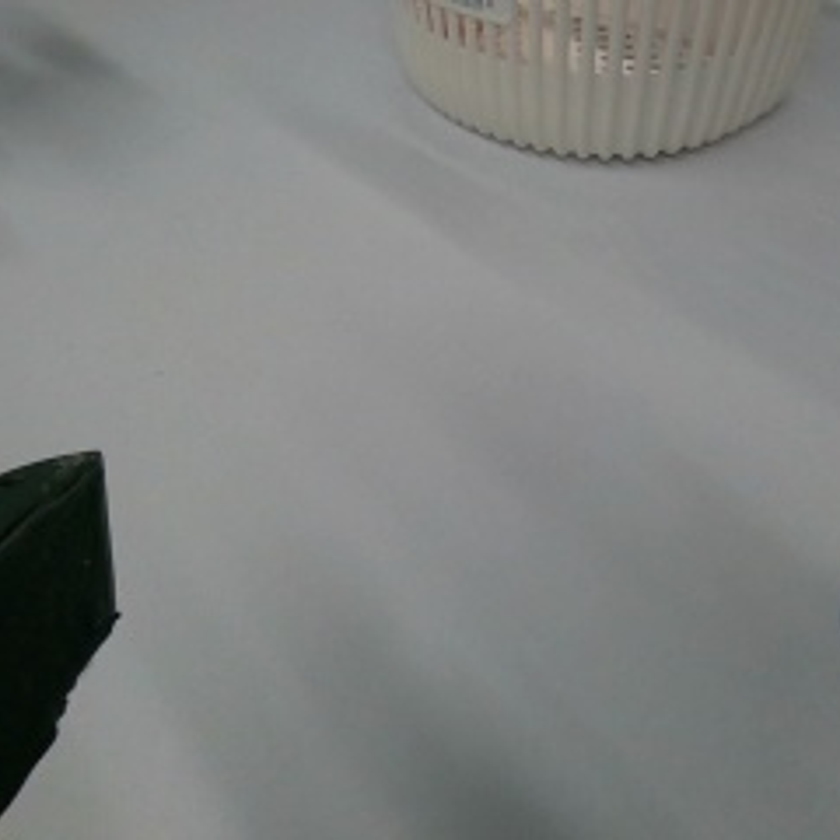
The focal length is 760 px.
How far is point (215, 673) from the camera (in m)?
0.16
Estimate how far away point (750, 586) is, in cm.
15.5
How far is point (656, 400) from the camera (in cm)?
18.7
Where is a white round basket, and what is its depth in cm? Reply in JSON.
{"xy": [579, 78], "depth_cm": 22.6}
